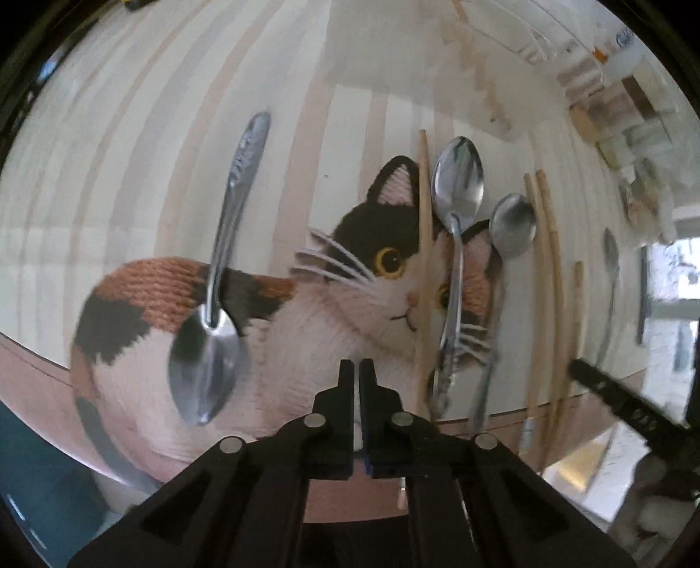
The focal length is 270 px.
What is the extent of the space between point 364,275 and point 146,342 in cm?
14.3

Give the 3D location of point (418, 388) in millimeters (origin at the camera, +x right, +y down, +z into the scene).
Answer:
(42, 58, 160)

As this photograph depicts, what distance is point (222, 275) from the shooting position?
0.457 ft

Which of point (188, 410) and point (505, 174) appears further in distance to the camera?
point (505, 174)

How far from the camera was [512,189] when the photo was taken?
0.183 m

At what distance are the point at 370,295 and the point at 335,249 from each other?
33mm

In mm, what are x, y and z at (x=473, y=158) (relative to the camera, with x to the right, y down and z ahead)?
(84, -96, 155)

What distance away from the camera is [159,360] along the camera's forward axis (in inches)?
5.16

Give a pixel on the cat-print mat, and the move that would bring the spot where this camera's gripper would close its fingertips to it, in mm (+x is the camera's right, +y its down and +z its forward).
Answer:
(306,332), offset (-25, -14, 17)

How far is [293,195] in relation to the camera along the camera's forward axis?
0.485ft

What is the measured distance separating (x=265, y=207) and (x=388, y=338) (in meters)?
0.105

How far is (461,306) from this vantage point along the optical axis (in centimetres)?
16.6

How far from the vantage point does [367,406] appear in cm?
9.2

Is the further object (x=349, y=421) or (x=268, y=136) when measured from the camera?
(x=268, y=136)

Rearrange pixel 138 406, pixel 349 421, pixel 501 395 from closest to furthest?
pixel 349 421, pixel 138 406, pixel 501 395

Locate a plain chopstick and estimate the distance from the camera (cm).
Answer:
[422, 262], 16.1 cm

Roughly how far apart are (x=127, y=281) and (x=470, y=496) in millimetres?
200

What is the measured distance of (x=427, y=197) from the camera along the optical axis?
16.2 centimetres

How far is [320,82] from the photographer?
0.152 metres
